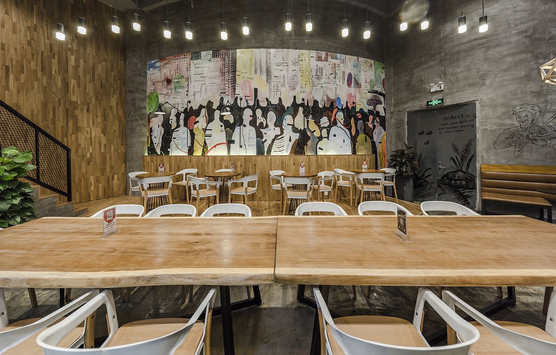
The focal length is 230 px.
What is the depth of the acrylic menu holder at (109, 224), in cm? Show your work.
Opposite edges: (112, 206), (110, 237)
Physical span ≈ 20.1 cm
Span in the image = sqrt((112 - 110)^2 + (237 - 206)^2) = 31 px
Distance = focal length * physical span / span in the image = 230 * 20.1 / 31 = 149.1 cm
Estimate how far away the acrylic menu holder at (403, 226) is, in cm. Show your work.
Opposite edges: (398, 207), (403, 241)
Physical span ≈ 21.7 cm
Span in the image = sqrt((403 - 398)^2 + (241 - 207)^2) = 34 px
Distance = focal length * physical span / span in the image = 230 * 21.7 / 34 = 146.8 cm
